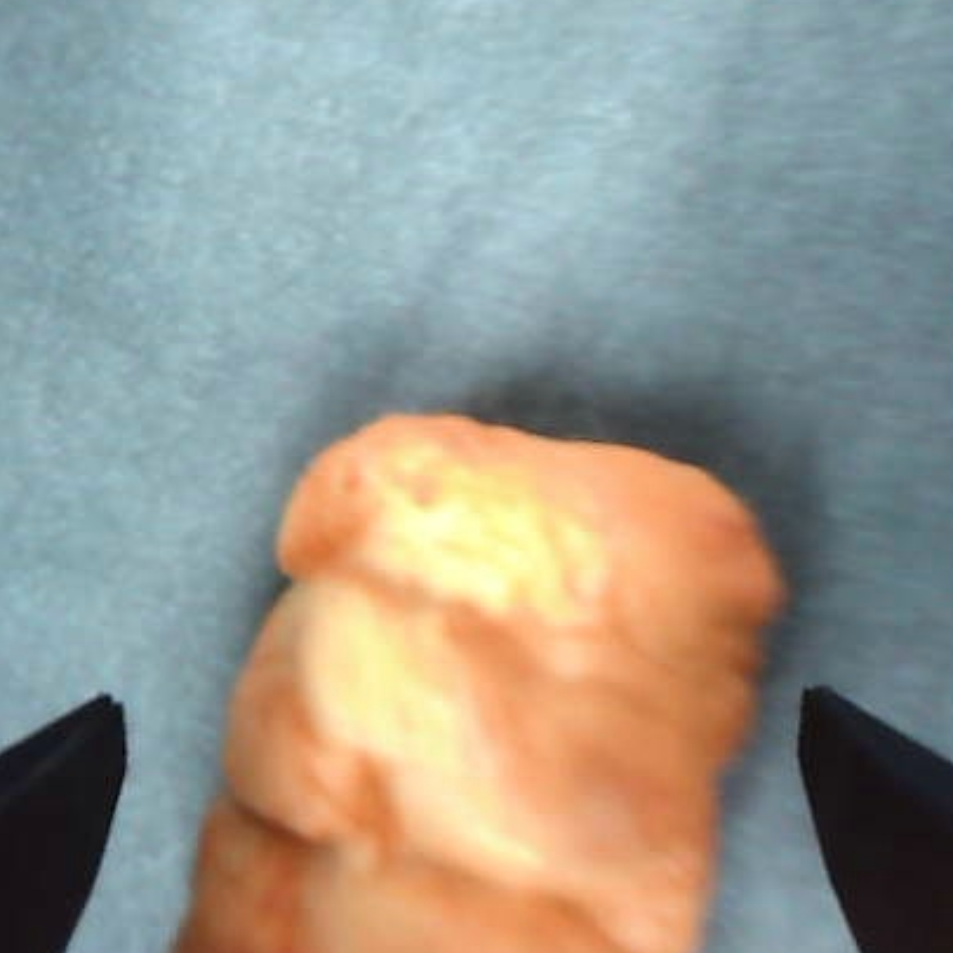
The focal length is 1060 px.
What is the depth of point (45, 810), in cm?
10.3
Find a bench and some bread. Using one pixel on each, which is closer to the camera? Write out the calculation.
Bench: pixel (45, 264), depth ≈ 15.8 cm
Bread: pixel (490, 735), depth ≈ 10.3 cm
Depths: 10.3 < 15.8
Closer to the camera: bread
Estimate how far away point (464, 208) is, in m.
0.152
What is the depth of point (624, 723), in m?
0.106
